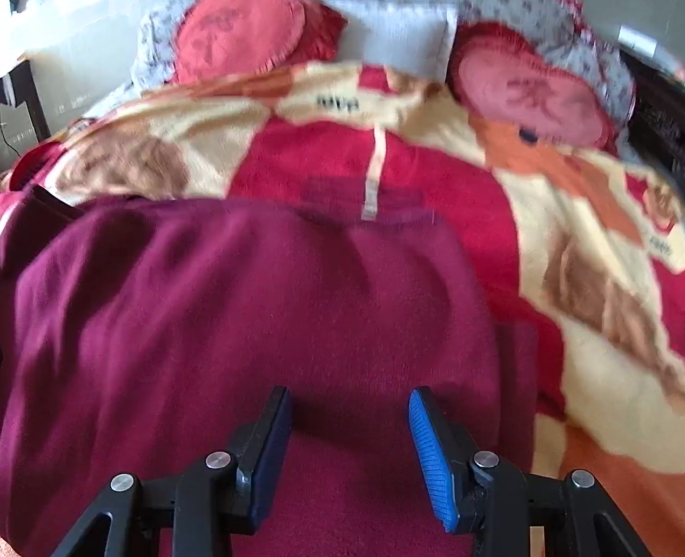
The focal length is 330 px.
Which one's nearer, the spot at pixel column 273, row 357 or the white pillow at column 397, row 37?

Pretty sure it's the spot at pixel column 273, row 357.

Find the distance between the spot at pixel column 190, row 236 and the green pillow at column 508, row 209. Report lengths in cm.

This photo doesn't show any green pillow.

